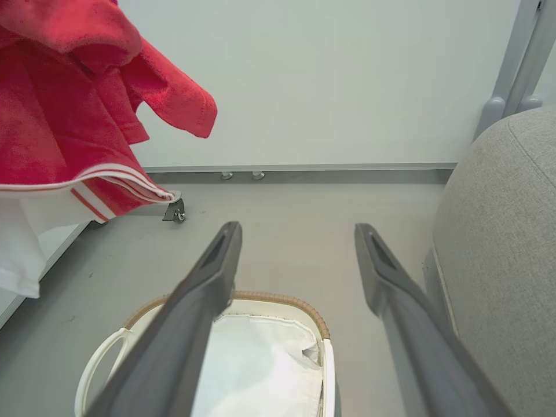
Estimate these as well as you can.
Find the distance between point (269,87) and the camera. I need it in centimeters. -> 62.4 cm.
Depth of point (412,373) from the viewer in centimeters? -> 6.0 cm.
Tell me the distance between the camera and point (261,198). I need it in centimeters. -> 79.7 cm.
Please give distance of point (458,61) from point (261,198). I need it in centimeters. -> 54.2 cm.
Which is more close to camera, point (368,384) or point (211,37)? -> Point (368,384).
Point (262,72) closer than 90 cm to the lens? -> Yes.
